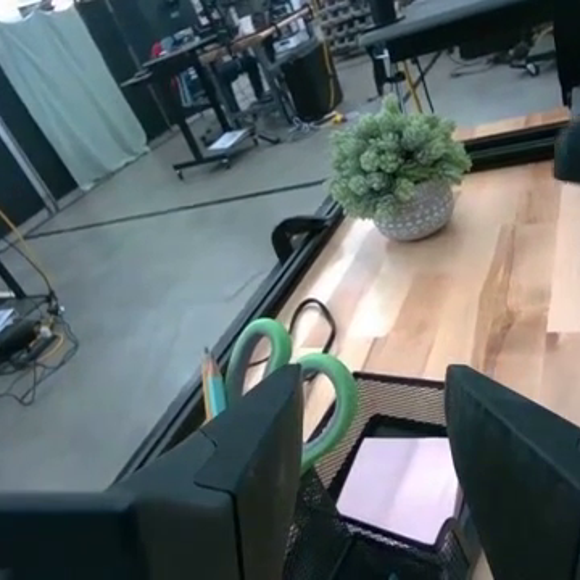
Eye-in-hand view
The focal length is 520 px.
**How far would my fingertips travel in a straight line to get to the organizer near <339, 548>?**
The organizer near <339, 548> sits 199 mm from the gripper's fingertips.

